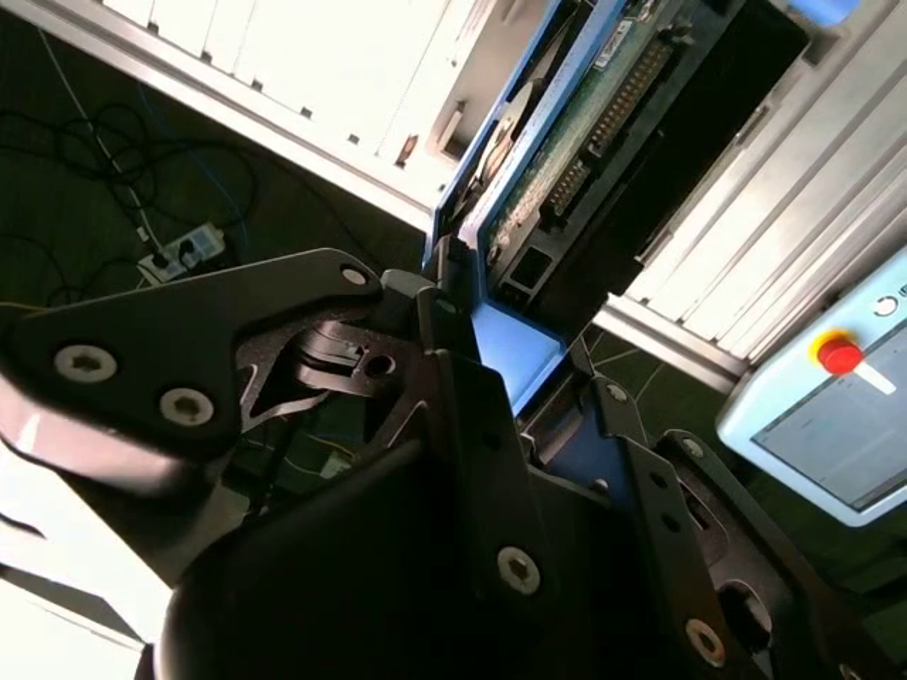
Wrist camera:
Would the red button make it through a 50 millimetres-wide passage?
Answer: Yes
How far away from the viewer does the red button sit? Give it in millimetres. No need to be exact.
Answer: 446
